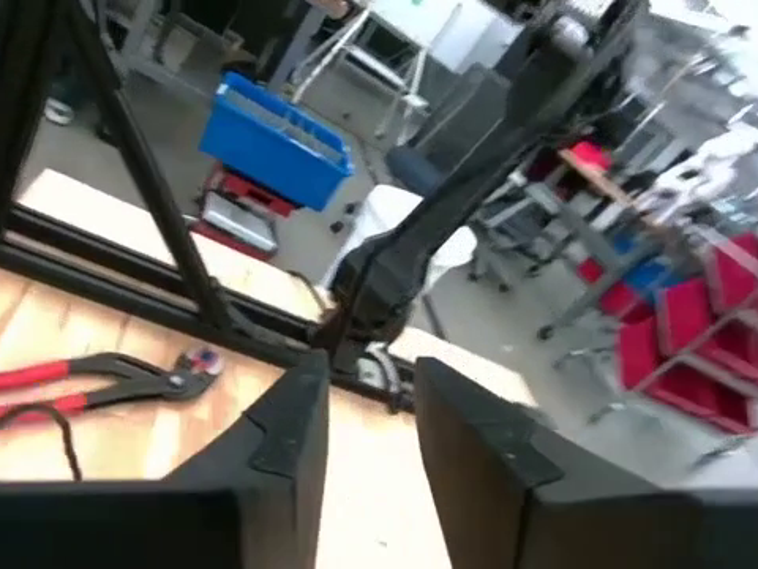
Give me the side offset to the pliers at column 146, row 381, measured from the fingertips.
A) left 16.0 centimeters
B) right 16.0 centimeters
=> A) left 16.0 centimeters
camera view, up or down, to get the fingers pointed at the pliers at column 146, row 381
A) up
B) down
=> B) down
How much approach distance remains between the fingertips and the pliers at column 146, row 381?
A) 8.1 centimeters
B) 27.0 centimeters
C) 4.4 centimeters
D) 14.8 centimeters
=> B) 27.0 centimeters
